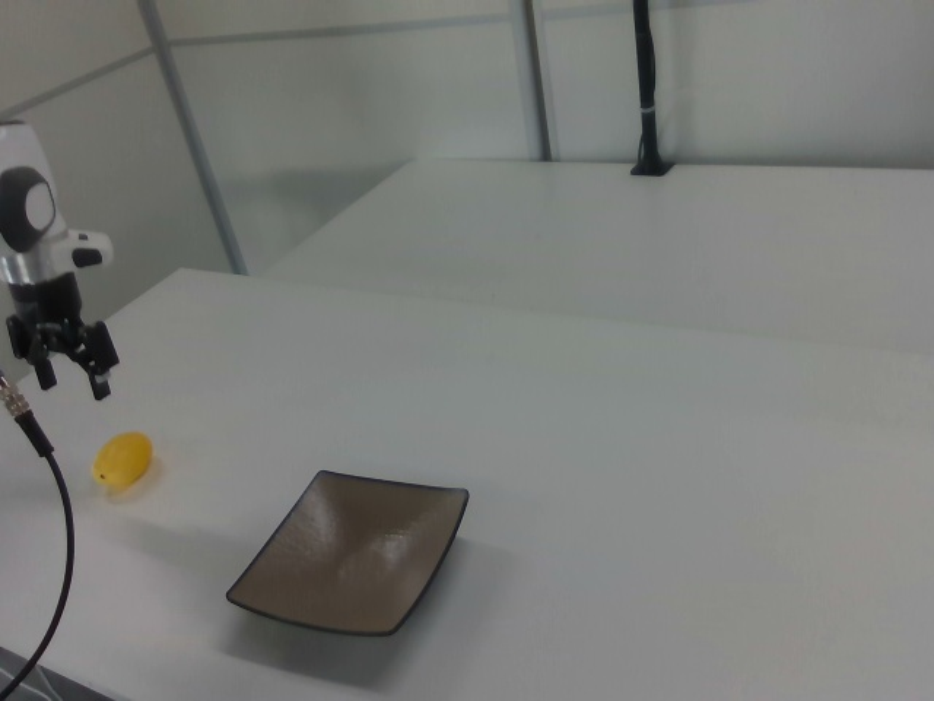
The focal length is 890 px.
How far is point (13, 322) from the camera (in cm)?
112.1
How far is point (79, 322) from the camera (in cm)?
109.9
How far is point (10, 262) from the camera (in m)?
1.03
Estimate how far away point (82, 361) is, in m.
1.10
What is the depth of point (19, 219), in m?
0.93
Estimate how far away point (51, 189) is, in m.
1.03
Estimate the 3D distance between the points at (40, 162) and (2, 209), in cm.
12.0
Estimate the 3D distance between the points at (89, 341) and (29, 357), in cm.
12.1
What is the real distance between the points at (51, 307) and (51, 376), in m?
0.14
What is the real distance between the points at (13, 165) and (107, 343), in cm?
24.2
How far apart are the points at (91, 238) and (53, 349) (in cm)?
15.5
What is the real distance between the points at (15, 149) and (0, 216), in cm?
10.2
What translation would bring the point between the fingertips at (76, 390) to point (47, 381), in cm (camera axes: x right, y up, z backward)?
-4.3, 1.1, -1.0
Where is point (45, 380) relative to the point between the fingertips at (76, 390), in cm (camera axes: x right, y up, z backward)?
-4.3, 1.3, -0.7
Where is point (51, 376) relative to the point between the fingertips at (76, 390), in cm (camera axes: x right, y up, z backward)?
-3.9, 1.9, -1.5
